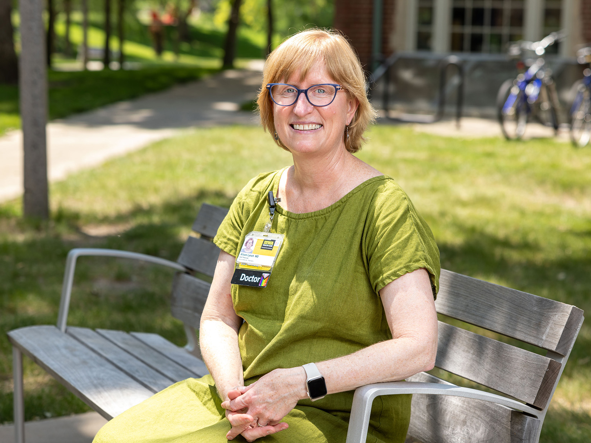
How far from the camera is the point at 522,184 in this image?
7964mm

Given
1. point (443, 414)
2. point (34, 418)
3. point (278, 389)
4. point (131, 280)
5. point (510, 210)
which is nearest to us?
point (278, 389)

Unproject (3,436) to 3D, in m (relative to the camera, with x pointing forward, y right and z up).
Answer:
(3.23, -1.24, -0.91)

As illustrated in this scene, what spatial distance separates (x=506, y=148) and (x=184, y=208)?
498cm

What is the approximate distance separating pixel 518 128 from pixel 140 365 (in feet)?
29.7

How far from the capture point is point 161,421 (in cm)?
218

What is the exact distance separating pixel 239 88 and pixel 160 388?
18678 millimetres

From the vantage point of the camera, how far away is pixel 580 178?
8061 millimetres

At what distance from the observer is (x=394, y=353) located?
198cm

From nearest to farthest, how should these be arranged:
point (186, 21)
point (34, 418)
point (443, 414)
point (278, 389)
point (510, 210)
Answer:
point (278, 389) < point (443, 414) < point (34, 418) < point (510, 210) < point (186, 21)

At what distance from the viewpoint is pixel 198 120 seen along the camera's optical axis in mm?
13856

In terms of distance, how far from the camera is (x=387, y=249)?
205 centimetres

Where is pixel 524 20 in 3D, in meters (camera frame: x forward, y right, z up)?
(14.58, 4.29, 3.76)

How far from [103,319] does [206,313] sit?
2.22 metres

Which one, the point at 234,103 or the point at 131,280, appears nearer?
the point at 131,280

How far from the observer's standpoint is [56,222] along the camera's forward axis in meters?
6.43

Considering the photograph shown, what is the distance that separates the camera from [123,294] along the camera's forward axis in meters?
4.96

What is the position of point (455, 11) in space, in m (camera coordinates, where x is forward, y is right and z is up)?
(14.92, 3.07, 4.03)

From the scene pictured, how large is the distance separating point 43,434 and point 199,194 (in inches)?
170

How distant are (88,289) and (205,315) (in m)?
2.85

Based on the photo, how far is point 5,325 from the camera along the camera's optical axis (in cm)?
427

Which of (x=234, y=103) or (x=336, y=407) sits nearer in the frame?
(x=336, y=407)

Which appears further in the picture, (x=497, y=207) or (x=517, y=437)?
(x=497, y=207)
